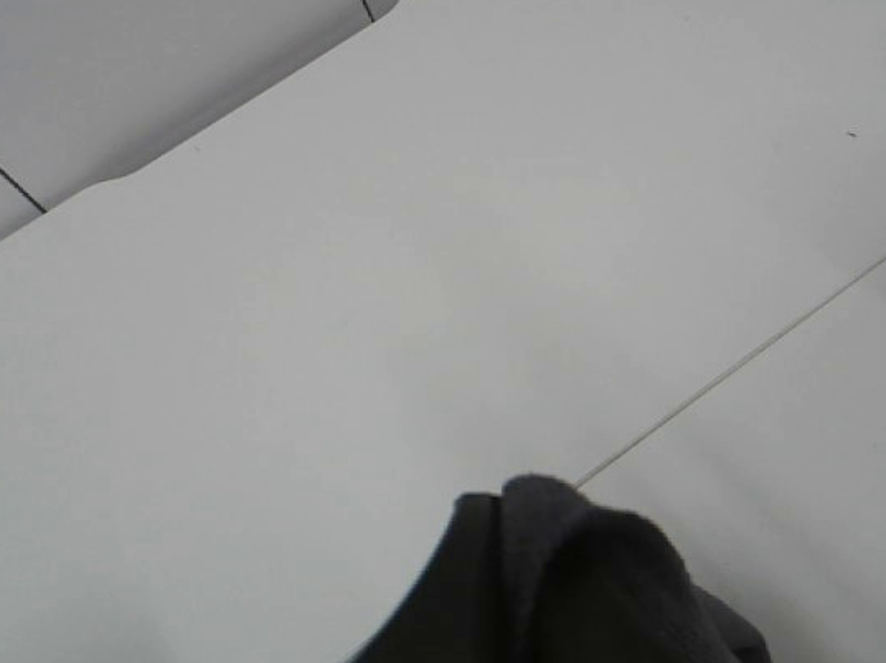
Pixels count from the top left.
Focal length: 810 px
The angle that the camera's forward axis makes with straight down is 40 deg.
